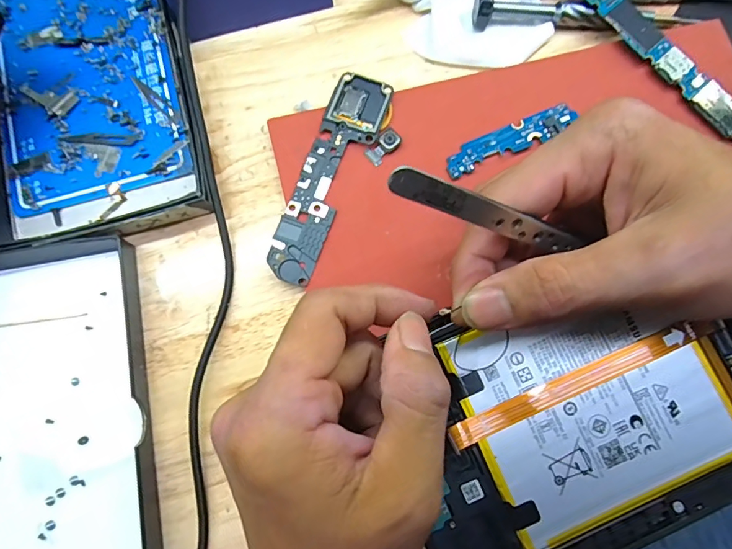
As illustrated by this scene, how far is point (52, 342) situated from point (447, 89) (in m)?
0.229

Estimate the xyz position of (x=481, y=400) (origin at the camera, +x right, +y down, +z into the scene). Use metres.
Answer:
(0.052, 0.056, 0.190)

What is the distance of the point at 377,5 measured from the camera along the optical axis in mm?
250

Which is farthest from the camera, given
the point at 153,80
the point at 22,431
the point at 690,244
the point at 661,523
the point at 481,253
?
the point at 153,80

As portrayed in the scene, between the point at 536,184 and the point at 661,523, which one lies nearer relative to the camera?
the point at 536,184

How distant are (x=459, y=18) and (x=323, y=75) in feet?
0.267

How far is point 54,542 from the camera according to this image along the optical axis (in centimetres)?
19.6

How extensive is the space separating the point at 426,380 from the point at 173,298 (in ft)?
0.472

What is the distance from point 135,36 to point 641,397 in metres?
0.308

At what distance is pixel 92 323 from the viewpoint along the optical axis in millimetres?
215

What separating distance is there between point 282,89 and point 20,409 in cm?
20.0

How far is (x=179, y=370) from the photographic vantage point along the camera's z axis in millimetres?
211

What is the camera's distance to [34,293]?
0.220m

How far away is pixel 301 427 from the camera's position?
12.1 cm

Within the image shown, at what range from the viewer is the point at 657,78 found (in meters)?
0.223

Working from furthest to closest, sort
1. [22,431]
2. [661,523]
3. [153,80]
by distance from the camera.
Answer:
[153,80] → [22,431] → [661,523]

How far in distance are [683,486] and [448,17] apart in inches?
10.16

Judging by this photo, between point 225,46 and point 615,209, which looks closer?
point 615,209

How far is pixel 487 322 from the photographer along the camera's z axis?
5.99 inches

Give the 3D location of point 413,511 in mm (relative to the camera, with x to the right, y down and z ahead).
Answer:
(14, 68, 123)

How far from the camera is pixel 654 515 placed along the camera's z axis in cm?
17.7

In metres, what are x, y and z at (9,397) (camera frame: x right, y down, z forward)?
(-0.163, 0.057, 0.210)

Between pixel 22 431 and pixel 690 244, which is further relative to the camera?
pixel 22 431
